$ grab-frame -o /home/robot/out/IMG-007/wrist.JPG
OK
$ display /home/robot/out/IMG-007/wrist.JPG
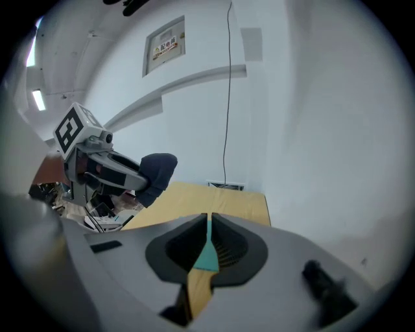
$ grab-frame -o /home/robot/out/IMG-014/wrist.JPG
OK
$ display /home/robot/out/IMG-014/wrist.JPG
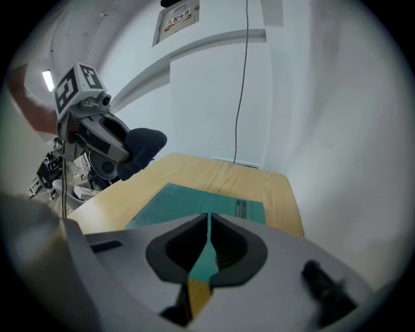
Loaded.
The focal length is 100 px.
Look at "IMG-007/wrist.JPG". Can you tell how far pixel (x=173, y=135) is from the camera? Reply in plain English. Pixel (x=173, y=135) is at a depth of 78.8 centimeters.
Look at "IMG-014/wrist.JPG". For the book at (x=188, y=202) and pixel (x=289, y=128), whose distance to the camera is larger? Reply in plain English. Seen from the camera, of the book at (x=188, y=202) and pixel (x=289, y=128) the further one is pixel (x=289, y=128).
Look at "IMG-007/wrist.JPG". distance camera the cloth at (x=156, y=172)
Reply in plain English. The estimated depth of the cloth at (x=156, y=172) from the camera is 14.3 centimeters.
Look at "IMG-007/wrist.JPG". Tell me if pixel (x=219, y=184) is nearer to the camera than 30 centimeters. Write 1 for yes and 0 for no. 0
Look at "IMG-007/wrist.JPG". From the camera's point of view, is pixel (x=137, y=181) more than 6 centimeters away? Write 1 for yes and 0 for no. 1
